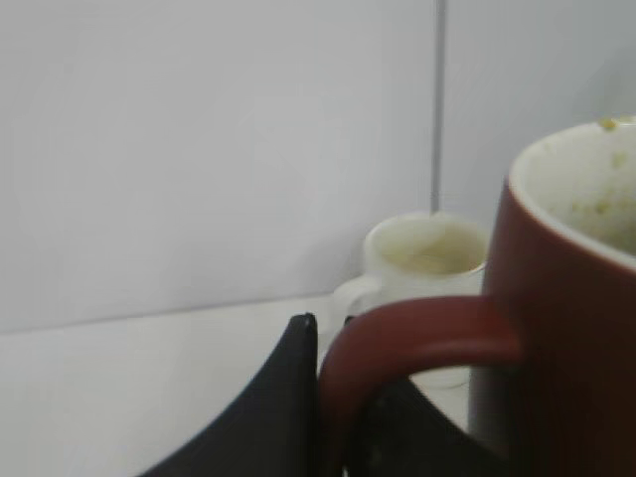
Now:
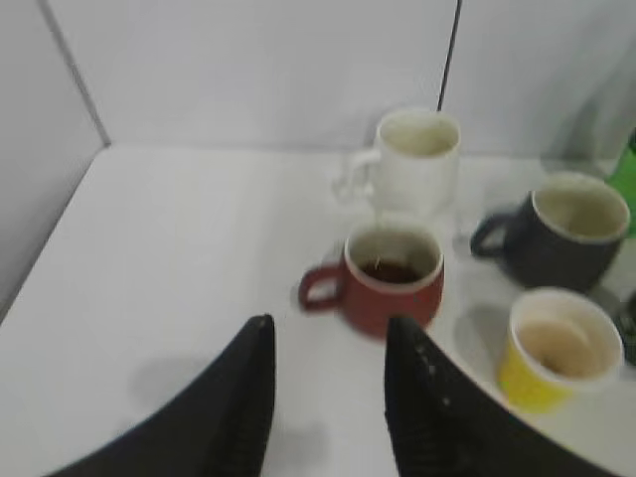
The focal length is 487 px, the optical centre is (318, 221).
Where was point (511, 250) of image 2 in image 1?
hidden
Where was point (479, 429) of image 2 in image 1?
on the gripper
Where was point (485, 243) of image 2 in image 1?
hidden
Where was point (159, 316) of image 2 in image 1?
out of view
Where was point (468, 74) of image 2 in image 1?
[466, 164]
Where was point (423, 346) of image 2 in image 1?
on the gripper
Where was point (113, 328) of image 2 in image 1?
out of view
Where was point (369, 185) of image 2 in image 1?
hidden
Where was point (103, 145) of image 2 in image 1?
out of view
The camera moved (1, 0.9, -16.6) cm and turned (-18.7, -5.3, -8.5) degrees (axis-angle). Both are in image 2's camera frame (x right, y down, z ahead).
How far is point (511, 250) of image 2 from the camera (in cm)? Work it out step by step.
Same point in image 1: hidden, so can't triangulate
Depth: about 44.7 cm
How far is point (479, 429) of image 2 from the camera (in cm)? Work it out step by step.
Same point in image 1: it moves with the camera, so can't triangulate
Depth: about 7.2 cm
